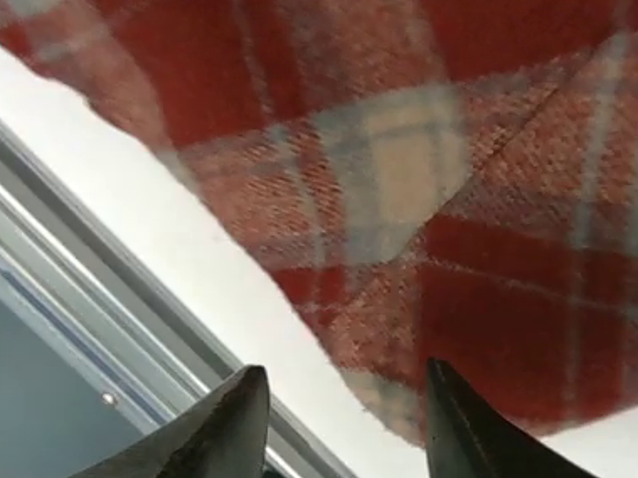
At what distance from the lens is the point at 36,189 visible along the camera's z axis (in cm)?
29.8

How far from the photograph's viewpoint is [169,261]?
0.27m

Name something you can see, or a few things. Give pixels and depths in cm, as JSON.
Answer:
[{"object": "plaid", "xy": [584, 135], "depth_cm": 11.6}]

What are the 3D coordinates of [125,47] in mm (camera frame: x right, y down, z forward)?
(-53, -53, 192)

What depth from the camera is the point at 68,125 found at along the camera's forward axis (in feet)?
0.84

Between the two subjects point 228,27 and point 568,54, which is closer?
point 568,54

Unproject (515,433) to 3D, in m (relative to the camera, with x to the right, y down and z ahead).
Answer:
(0.029, 0.029, 0.096)

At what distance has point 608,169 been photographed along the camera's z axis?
0.12 meters

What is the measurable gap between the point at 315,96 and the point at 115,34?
0.229 feet

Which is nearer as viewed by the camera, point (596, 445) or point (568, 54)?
point (568, 54)

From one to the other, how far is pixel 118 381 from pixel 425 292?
25.9 cm

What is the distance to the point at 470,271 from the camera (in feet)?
0.47

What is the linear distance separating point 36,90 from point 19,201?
0.07m

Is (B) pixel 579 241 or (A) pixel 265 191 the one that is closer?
(B) pixel 579 241

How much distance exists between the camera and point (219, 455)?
0.10 meters

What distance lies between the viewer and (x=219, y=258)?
0.837ft

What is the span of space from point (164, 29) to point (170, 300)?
5.48 inches

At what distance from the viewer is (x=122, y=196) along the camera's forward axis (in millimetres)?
266
